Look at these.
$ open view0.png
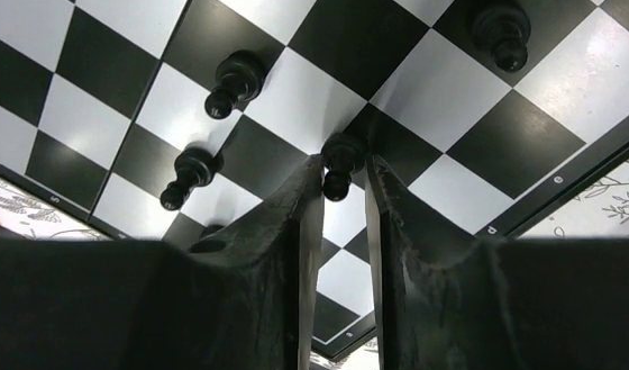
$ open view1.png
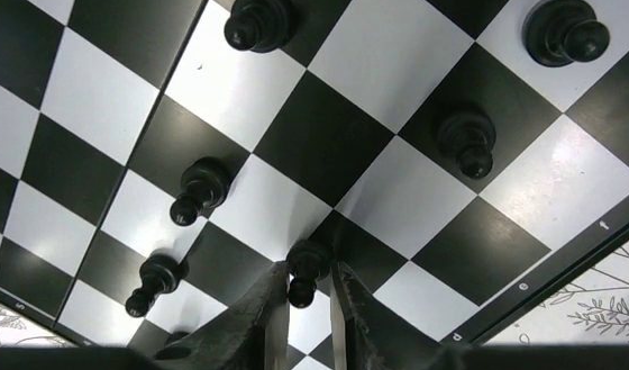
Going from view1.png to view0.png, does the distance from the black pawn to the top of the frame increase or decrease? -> Decrease
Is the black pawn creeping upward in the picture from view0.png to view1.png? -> No
